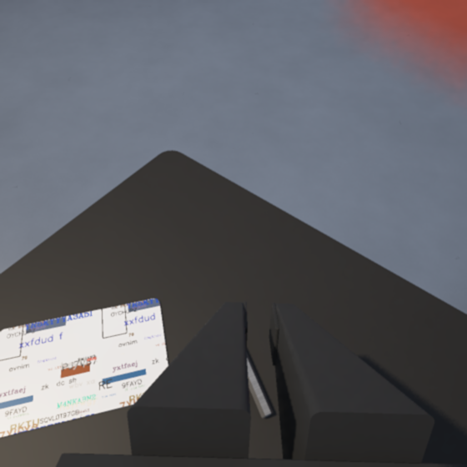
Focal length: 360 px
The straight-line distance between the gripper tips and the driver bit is 0.063 meters.
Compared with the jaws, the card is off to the left.
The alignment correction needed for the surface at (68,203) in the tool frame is 0.125 meters left and 0.003 meters up.
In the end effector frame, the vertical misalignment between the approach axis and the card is 0.054 meters down.
